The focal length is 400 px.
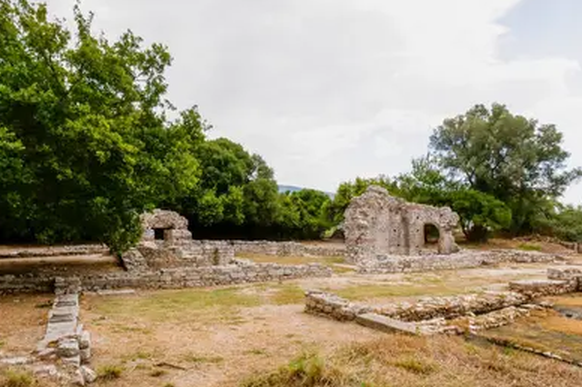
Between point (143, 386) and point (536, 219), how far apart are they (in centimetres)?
4079

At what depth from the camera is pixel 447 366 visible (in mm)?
4200

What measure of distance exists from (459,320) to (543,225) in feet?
115

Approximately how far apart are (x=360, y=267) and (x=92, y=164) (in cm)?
1117

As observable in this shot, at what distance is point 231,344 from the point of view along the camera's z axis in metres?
6.34

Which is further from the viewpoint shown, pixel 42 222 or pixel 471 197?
pixel 471 197

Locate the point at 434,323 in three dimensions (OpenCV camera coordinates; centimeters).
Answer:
(285, 264, 817)

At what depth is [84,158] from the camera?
9648 millimetres

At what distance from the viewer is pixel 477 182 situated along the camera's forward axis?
3874 centimetres

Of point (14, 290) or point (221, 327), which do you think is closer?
point (221, 327)

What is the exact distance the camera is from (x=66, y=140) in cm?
926

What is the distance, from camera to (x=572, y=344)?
23.4 feet

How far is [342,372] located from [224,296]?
24.6 ft

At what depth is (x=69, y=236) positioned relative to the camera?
1132 centimetres

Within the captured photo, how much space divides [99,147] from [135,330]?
4.56 meters

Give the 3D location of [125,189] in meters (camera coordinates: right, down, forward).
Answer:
(-4.33, -0.08, 10.15)

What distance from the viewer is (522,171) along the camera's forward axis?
121 feet

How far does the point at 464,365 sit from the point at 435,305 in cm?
516

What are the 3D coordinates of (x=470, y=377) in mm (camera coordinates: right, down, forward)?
(1745, 1817, 3965)

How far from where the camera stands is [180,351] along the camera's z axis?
5848 mm

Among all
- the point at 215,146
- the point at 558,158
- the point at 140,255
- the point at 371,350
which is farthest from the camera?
the point at 558,158

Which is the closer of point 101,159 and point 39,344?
point 39,344

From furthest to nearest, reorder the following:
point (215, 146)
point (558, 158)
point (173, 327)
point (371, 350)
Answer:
point (558, 158) → point (215, 146) → point (173, 327) → point (371, 350)
